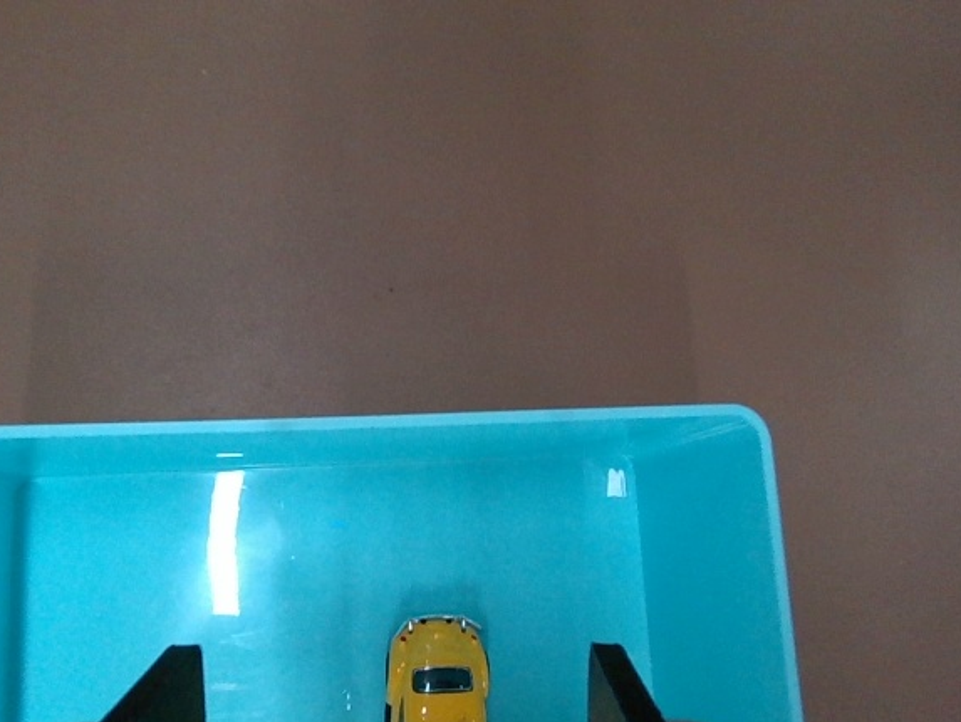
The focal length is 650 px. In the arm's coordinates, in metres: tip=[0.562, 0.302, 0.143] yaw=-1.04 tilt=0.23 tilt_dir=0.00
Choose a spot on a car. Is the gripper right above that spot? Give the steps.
Car: pixel (438, 662)
Spot straight below the gripper: (382, 574)
Error right in the picture ≈ 0.022 m
Error up in the picture ≈ -0.032 m
Picture right, in the arm's axes = (cos(yaw), sin(yaw)) = (cos(-1.04), sin(-1.04)) = (0.506, -0.862)
Picture up, in the arm's axes = (-sin(yaw), cos(yaw)) = (0.862, 0.506)
Move = error right × picture right + error up × picture up = 0.022 × (0.506, -0.862) + (-0.032) × (0.862, 0.506) = (-0.016, -0.035) m
Target = tip + move = (0.562, 0.302) + (-0.016, -0.035) = (0.546, 0.267) m
Length of the move = √((-0.016)² + (-0.035)²) = 0.038 m
Lined up (within 0.02 m)? 0.038 ≥ 0.02, so no
